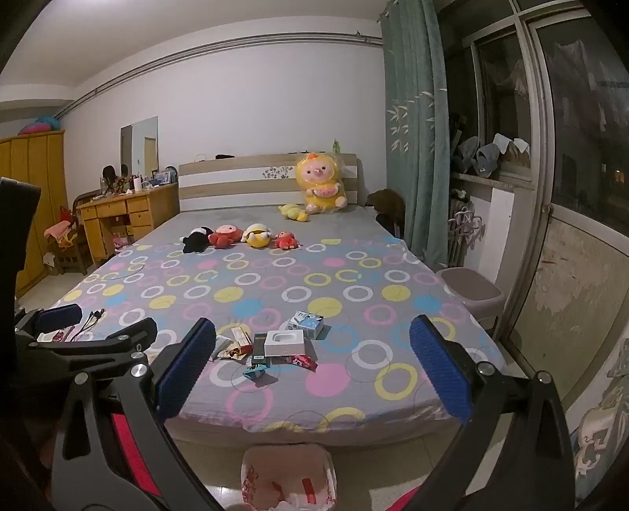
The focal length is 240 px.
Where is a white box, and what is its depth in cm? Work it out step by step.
Pixel: (282, 343)
Endpoints: (264, 344), (304, 342)
Size in the image = √((304 − 264)² + (344 − 342)²) = 40 px
True size ≈ 9.4 cm
Depth = focal length × true size ÷ size in the image = 240 × 9.4 ÷ 40 = 56.4 cm
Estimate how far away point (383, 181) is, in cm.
224.5
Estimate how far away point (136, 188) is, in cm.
181.6
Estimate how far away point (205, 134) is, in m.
2.016
